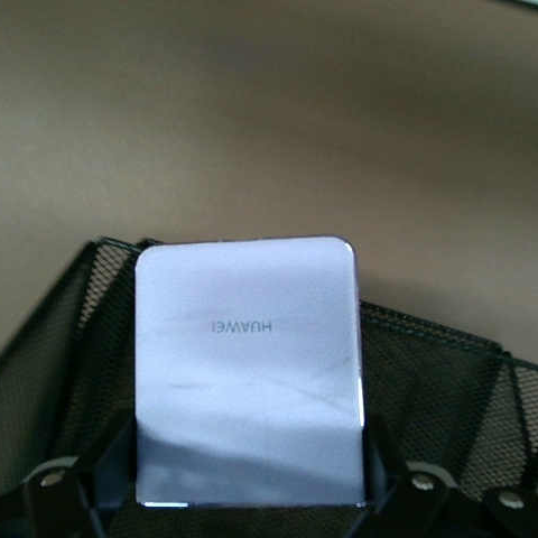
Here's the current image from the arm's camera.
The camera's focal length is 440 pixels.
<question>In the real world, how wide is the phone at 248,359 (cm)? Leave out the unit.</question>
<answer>7.4</answer>
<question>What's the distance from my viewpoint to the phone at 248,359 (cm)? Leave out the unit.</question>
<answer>13.8</answer>
